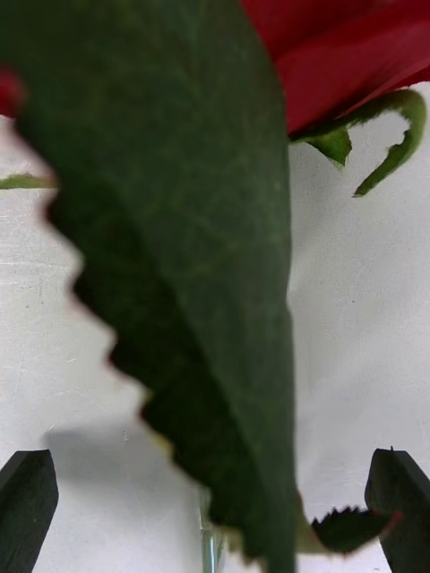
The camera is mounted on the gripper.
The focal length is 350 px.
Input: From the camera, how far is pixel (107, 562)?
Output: 127 millimeters
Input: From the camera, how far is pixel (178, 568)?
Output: 133 millimeters
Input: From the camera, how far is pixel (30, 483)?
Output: 89 millimeters
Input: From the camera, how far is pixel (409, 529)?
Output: 81 millimeters
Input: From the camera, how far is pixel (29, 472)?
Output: 90 millimeters
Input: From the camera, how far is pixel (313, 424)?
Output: 118 millimeters
